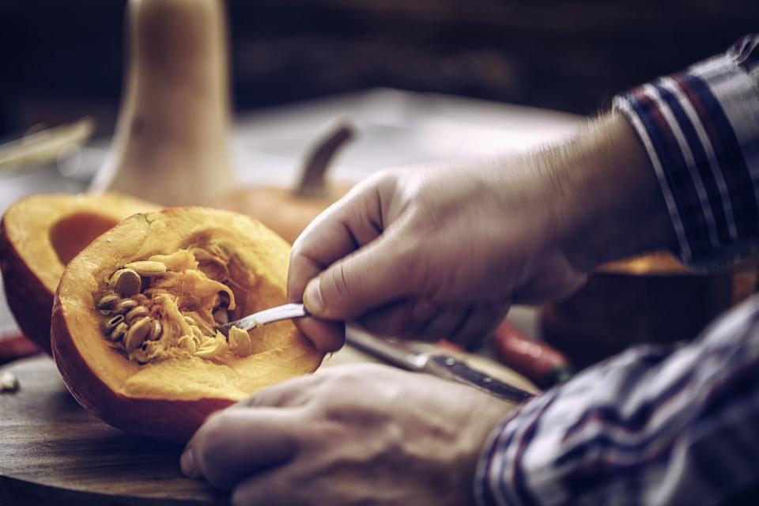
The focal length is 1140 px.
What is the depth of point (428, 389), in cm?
54.0
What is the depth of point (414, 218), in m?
0.599
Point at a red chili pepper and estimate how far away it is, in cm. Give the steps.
Pixel: (530, 356)
Edges: (493, 334), (568, 379)
Apparent size = √((568 − 493)² + (379 − 334)²) = 87 px
Real size ≈ 6.0 cm
Distance = focal length × real size ÷ apparent size = 1140 × 6.0 ÷ 87 = 78.6 cm
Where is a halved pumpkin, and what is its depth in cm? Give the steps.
Pixel: (183, 310)
Edges: (59, 369), (287, 267)
Apparent size = √((287 − 59)² + (369 − 267)²) = 250 px
Real size ≈ 13.0 cm
Distance = focal length × real size ÷ apparent size = 1140 × 13.0 ÷ 250 = 59.3 cm
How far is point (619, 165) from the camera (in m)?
0.599
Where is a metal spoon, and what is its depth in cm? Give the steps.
Pixel: (265, 317)
Edges: (217, 330), (304, 307)
Apparent size = √((304 − 217)² + (330 − 307)²) = 90 px
Real size ≈ 4.8 cm
Distance = focal length × real size ÷ apparent size = 1140 × 4.8 ÷ 90 = 60.8 cm
